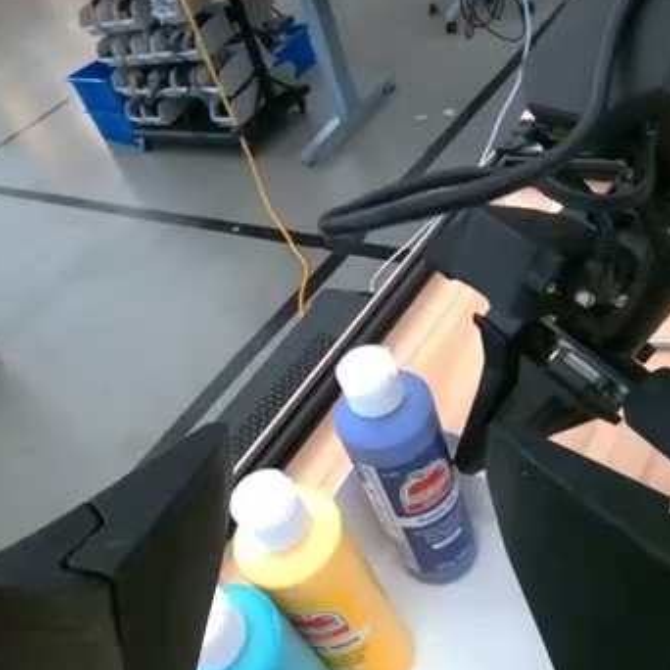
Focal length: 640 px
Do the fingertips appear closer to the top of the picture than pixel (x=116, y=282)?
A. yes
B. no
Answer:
B. no
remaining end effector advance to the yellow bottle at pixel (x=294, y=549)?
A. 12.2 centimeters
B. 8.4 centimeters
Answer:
A. 12.2 centimeters
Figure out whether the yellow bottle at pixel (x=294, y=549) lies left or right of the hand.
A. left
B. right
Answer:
A. left
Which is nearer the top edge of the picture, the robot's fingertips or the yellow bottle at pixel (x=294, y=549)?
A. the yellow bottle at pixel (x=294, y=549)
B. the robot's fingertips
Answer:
B. the robot's fingertips
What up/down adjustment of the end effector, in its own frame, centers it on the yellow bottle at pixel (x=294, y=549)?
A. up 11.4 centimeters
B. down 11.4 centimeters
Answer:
B. down 11.4 centimeters
